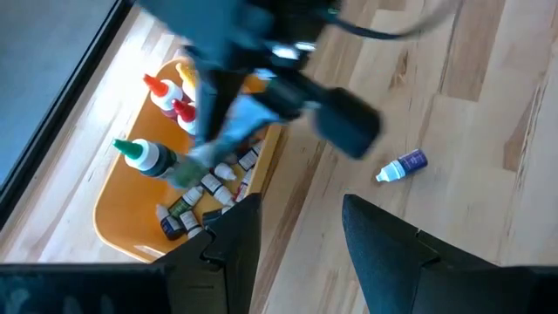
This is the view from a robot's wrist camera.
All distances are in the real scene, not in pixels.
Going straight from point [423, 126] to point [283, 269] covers twenty-one centimetres.
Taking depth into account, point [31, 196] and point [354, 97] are forty-nine centimetres apart.
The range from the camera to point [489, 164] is twenty-seven centimetres.
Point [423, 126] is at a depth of twenty-nine centimetres.
